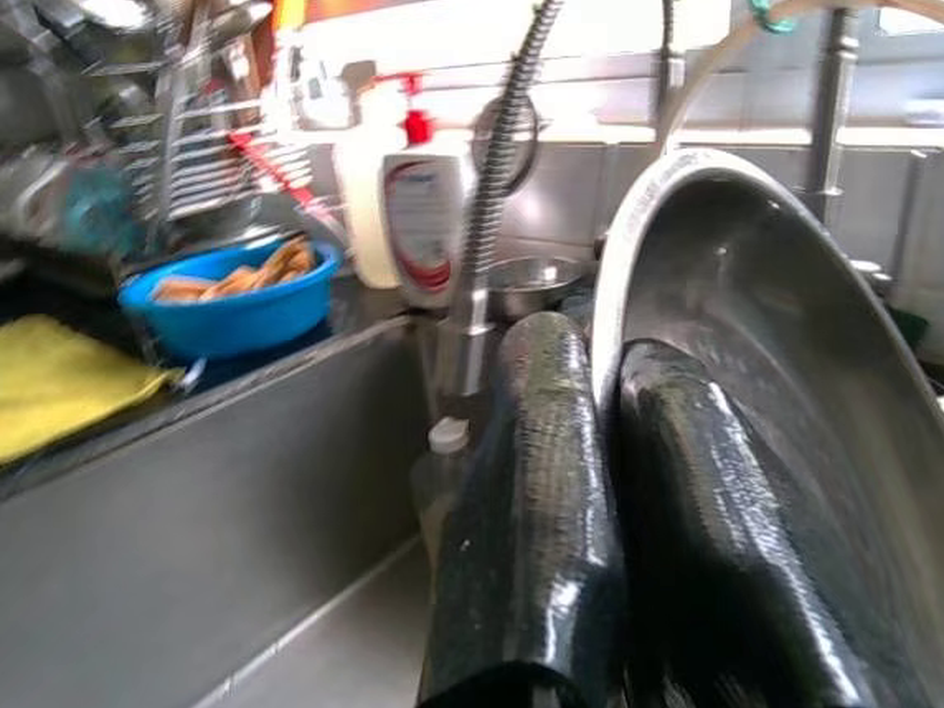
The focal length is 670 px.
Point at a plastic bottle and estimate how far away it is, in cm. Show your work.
Location: (426, 184)
Edges: (427, 114), (427, 307)
Size in pixels = 307 − 114 = 193 px
Real size ≈ 15.8 cm
Distance from the camera = focal length × real size ÷ size in pixels = 670 × 15.8 ÷ 193 = 54.8 cm
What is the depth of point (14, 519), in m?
0.377
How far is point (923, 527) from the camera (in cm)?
20.2
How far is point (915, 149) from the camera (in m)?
0.360
